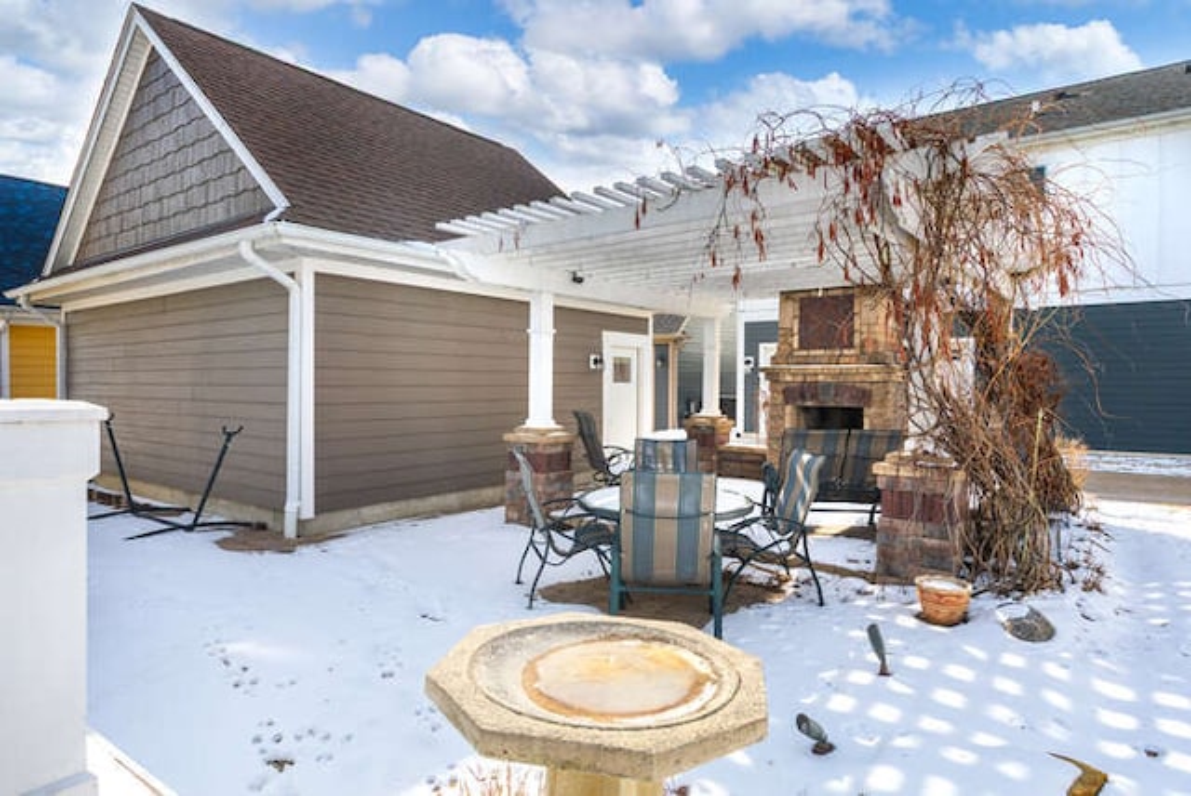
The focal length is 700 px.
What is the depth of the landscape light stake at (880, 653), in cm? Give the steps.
Edges: (871, 623), (887, 676)
Physical size ≈ 25.4 cm
Size in pixels = √((887 - 871)² + (676 - 623)²) = 55 px
Depth = focal length · physical size / size in pixels = 700 · 25.4 / 55 = 323.3 cm
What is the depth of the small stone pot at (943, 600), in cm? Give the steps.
Edges: (916, 595), (972, 595)
Physical size ≈ 30.2 cm
Size in pixels = 972 - 916 = 56 px
Depth = focal length · physical size / size in pixels = 700 · 30.2 / 56 = 377.5 cm
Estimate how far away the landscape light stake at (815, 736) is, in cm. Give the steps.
Edges: (798, 713), (827, 754)
Physical size ≈ 18.5 cm
Size in pixels = √((827 - 798)² + (754 - 713)²) = 50 px
Depth = focal length · physical size / size in pixels = 700 · 18.5 / 50 = 259.0 cm
